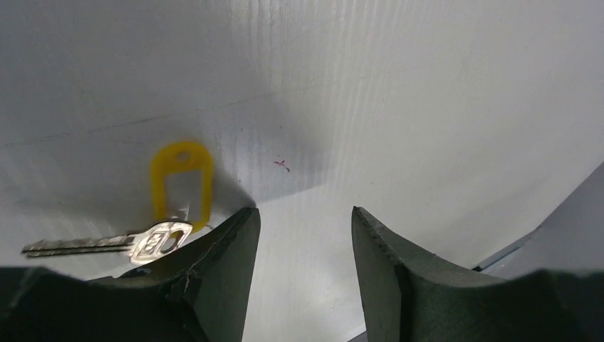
**Question:** From the camera, how far is point (64,41)? Answer in centimetres. Digits only.
**Answer:** 7.5

**Question:** Compute the depth of point (562,55) in camera coordinates. Answer in centimetres. Digits only.
**Answer:** 20.1

**Question:** Let me know the depth of point (345,162). Answer in centimetres. Digits only.
**Answer:** 16.4

